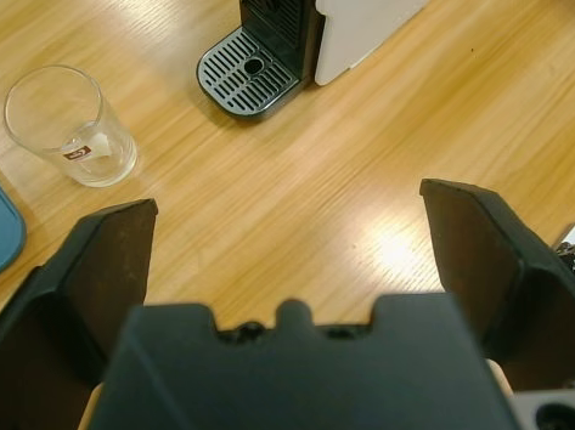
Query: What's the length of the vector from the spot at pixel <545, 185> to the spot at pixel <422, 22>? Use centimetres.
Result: about 22.0 centimetres
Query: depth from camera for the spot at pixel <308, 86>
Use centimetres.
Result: about 38.1 centimetres
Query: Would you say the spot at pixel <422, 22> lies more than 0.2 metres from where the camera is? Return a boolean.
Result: true
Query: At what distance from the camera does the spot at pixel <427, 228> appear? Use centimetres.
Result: about 34.7 centimetres
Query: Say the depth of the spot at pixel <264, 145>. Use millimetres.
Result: about 360 millimetres
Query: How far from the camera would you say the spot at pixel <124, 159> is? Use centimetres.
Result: about 32.1 centimetres
